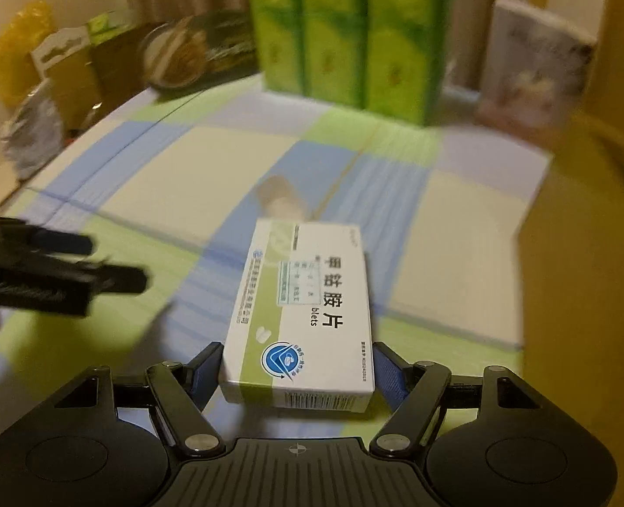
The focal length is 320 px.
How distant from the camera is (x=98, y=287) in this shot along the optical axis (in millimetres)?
136

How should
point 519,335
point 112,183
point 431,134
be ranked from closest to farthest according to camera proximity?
point 519,335, point 112,183, point 431,134

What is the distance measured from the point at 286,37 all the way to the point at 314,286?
36.2 cm

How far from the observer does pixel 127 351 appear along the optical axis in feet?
0.603

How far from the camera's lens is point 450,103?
418mm

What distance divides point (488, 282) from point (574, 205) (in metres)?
0.092

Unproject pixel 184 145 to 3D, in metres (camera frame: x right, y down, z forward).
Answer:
(-0.146, -0.128, 0.346)

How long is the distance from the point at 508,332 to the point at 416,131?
25.7cm

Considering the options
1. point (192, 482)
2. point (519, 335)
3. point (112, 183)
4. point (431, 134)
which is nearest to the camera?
point (192, 482)

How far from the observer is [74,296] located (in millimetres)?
120

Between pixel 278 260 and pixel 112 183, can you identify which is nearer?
pixel 278 260

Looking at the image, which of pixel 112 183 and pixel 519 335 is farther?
pixel 112 183

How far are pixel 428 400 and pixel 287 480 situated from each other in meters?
0.043

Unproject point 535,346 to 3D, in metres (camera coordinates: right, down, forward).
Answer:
(0.139, 0.055, 0.162)

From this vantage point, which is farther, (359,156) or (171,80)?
(171,80)

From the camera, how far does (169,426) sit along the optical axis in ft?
0.194

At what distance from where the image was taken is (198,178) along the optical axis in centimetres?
30.1

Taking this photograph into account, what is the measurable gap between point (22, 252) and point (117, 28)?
4.515ft

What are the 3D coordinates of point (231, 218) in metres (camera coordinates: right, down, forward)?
(-0.066, -0.029, 0.263)

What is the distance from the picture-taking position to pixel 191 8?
3.864ft

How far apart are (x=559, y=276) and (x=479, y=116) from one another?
0.991 ft

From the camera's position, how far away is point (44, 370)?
0.546ft

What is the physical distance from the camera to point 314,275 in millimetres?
158
